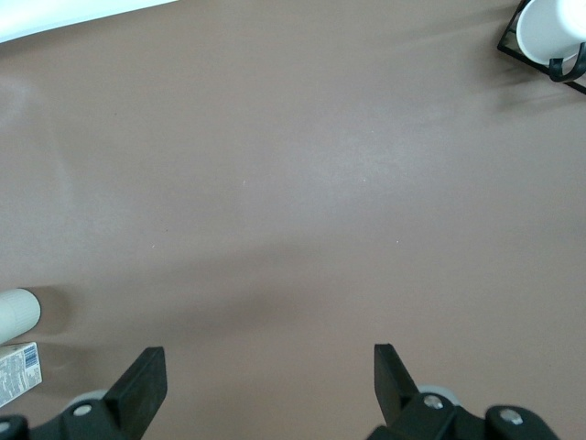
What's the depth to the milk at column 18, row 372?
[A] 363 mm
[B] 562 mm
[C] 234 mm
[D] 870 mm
B
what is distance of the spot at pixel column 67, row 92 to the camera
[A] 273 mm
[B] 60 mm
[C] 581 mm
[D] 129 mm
C
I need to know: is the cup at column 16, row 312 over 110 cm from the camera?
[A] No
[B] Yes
A
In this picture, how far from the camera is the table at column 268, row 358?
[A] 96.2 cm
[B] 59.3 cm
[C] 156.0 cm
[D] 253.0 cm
B
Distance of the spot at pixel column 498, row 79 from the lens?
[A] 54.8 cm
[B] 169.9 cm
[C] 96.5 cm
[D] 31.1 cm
A
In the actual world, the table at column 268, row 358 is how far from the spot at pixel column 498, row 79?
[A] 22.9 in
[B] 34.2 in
A
